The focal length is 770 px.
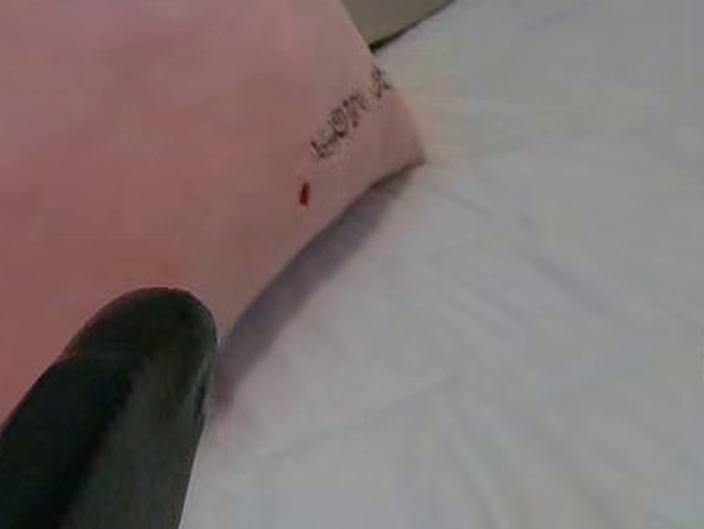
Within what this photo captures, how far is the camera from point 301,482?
0.28m

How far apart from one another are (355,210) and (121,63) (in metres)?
0.18

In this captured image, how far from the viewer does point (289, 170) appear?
1.168 ft

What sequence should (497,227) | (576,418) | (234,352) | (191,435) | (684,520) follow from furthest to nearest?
1. (497,227)
2. (234,352)
3. (576,418)
4. (684,520)
5. (191,435)

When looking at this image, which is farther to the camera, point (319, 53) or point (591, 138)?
point (591, 138)

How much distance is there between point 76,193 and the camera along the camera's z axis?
27.6cm

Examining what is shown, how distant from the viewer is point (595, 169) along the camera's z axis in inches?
17.50

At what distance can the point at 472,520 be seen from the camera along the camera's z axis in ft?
0.83

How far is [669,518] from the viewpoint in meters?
0.24

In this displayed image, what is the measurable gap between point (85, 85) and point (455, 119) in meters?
0.30

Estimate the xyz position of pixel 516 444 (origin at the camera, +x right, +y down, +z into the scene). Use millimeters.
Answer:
(60, 66, 278)

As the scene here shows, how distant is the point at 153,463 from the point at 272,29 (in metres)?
0.31

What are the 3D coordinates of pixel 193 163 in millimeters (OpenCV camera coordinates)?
(-63, -40, 313)

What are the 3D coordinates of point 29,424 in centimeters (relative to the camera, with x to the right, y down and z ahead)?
(-2.8, 1.4, 6.9)

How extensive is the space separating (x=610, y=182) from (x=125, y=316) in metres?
0.38

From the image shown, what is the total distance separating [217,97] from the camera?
12.86 inches

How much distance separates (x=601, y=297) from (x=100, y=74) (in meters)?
0.23

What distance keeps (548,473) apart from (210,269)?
15.4 cm

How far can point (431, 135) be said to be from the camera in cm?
51.4

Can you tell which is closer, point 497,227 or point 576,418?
point 576,418

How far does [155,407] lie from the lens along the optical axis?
0.08m

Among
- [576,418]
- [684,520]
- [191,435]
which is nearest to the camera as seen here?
[191,435]

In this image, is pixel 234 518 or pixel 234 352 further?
pixel 234 352
